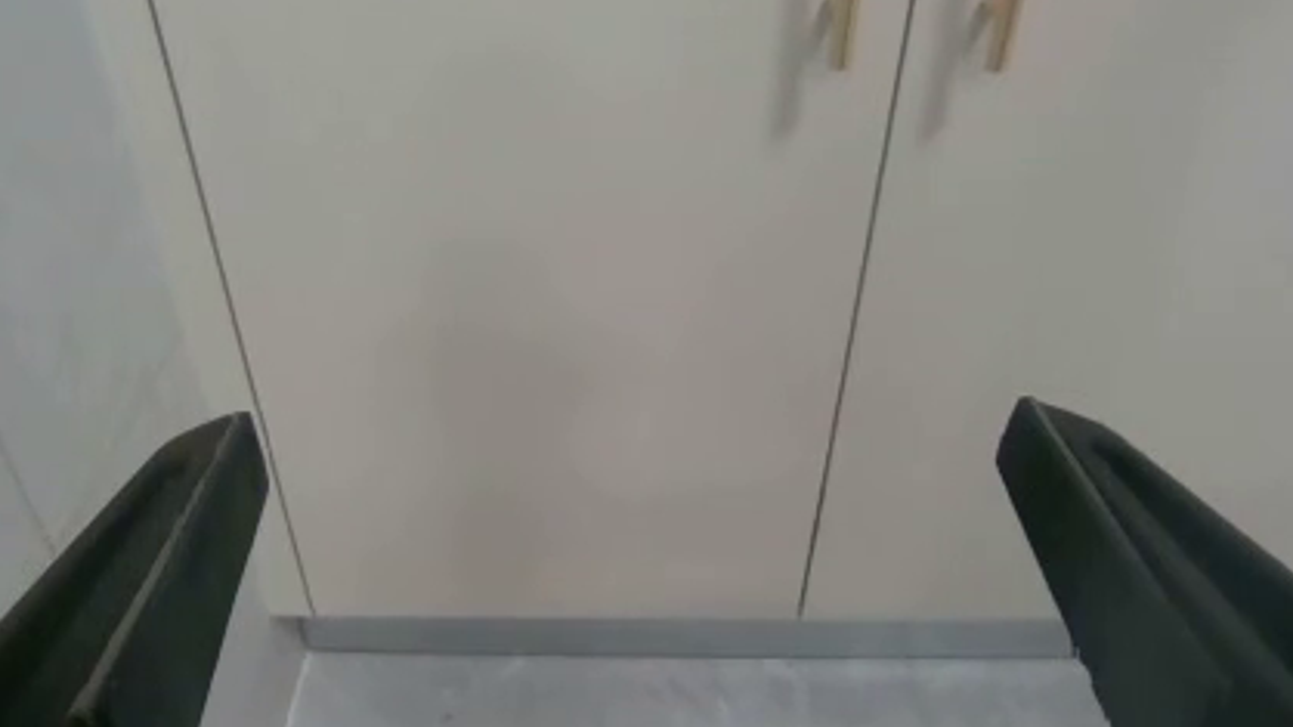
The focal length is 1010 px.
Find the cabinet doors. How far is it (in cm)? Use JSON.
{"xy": [539, 258], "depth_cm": 60.0}
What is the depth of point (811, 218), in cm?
58.4
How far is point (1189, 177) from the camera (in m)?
0.567
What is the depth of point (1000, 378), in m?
0.656
